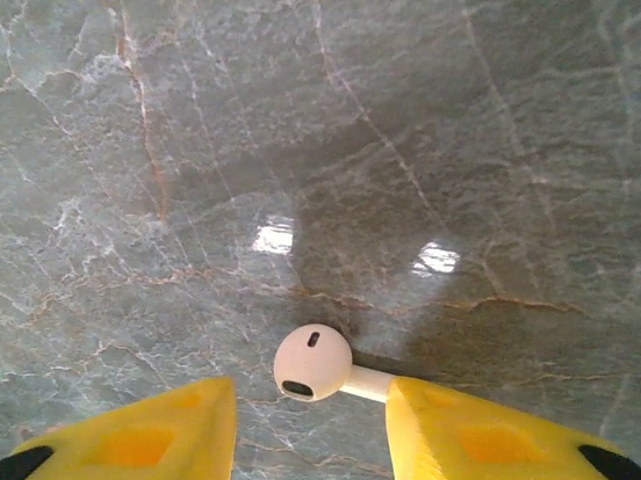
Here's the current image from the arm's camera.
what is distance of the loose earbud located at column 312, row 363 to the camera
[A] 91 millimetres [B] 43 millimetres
A

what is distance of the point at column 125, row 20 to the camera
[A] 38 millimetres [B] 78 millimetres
B

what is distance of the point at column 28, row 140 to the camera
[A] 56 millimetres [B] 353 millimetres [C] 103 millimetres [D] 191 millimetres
C

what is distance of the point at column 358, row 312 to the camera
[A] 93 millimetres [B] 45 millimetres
A

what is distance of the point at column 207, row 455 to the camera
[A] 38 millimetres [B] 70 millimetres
B

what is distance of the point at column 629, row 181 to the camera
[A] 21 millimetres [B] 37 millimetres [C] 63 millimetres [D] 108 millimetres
C

